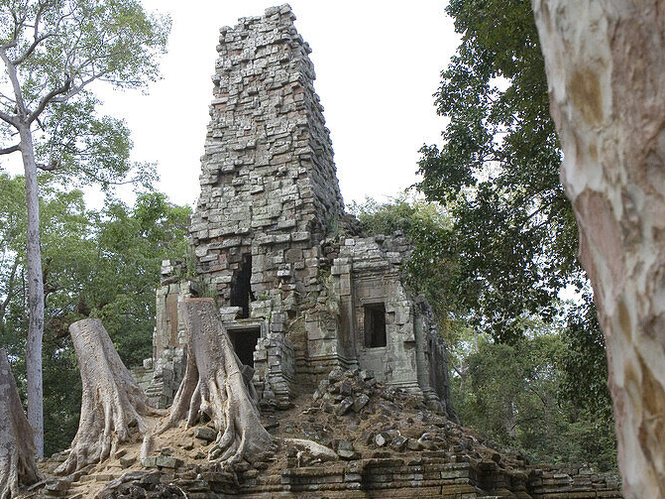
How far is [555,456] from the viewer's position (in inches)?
848

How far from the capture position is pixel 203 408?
12.1 m

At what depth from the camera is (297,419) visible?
42.3 feet

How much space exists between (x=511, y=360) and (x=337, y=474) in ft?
44.5

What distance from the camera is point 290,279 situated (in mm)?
15871

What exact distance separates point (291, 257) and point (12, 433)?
637cm

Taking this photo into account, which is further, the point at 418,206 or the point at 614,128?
the point at 418,206

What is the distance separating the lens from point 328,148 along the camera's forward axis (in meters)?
17.9

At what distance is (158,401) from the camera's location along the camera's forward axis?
46.2 feet

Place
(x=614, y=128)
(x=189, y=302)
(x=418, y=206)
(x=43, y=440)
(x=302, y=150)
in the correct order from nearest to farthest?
1. (x=614, y=128)
2. (x=189, y=302)
3. (x=302, y=150)
4. (x=43, y=440)
5. (x=418, y=206)

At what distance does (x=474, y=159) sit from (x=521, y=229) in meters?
2.25

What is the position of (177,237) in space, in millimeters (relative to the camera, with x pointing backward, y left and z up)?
(-27167, 4890, 372)

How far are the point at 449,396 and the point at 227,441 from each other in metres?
6.30

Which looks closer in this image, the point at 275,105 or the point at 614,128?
the point at 614,128

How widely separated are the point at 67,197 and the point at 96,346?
17366mm

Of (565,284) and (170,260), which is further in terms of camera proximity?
(170,260)

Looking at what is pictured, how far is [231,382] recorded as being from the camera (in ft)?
39.8

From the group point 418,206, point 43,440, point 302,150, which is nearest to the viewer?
point 302,150

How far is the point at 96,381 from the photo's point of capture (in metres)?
12.6

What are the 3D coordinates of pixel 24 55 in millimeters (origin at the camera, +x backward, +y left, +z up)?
(-22345, 8002, 5037)

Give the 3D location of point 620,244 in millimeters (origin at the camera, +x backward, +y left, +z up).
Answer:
(-1732, -576, 9)

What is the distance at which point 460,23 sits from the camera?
443 inches

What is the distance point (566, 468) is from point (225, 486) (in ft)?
16.3
